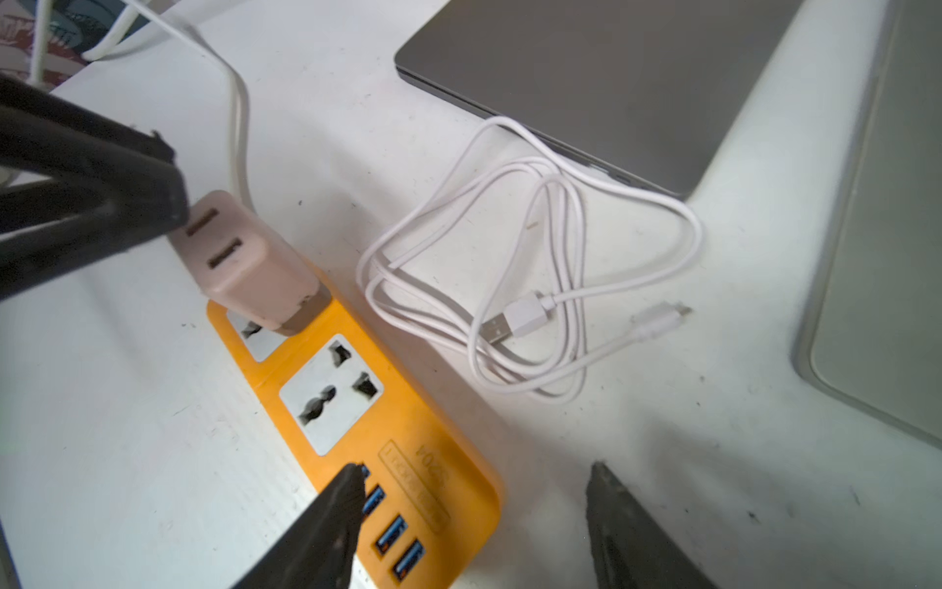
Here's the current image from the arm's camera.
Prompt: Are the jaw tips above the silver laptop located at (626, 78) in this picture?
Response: no

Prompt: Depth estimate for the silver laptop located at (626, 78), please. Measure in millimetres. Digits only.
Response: 201

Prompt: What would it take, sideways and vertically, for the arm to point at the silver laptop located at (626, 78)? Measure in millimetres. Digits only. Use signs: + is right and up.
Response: 93, 107

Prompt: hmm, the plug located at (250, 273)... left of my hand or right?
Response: left

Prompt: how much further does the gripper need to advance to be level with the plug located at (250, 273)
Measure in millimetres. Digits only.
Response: 40

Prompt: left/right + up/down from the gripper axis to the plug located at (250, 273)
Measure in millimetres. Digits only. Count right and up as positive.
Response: -76, 43

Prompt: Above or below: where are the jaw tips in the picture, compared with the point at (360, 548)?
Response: above

